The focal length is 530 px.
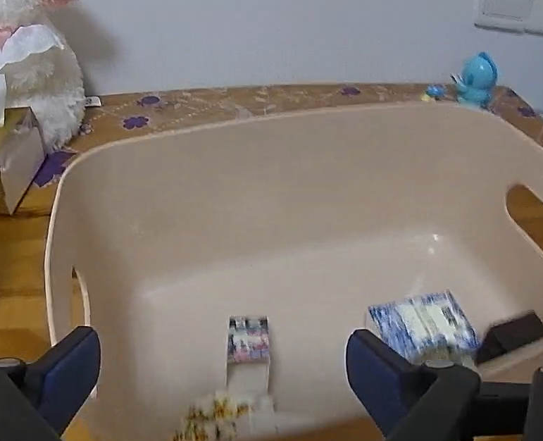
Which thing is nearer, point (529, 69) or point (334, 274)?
point (334, 274)

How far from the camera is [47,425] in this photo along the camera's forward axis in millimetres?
74

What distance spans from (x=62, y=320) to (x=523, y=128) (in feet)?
1.889

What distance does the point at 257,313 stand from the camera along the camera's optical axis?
34.9 centimetres

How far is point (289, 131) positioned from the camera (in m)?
0.331

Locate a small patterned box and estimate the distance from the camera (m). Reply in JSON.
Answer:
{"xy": [248, 342], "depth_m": 0.293}

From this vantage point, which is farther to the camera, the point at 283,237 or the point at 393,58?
the point at 393,58

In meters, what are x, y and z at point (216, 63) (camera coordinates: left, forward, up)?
(0.065, 0.615, 0.190)

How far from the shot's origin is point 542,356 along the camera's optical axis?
0.624 feet

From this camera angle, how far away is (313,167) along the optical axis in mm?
351

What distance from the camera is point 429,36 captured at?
0.636 meters

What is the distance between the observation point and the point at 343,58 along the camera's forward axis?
638 millimetres

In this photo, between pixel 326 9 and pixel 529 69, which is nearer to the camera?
pixel 326 9

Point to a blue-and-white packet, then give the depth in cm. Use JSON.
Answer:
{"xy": [424, 324], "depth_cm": 31.5}

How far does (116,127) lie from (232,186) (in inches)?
10.53

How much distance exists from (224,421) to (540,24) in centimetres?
67.7

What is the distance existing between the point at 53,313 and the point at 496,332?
0.823 feet

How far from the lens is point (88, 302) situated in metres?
0.272

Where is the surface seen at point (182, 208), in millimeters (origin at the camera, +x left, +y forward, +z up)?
(57, 335, 7)
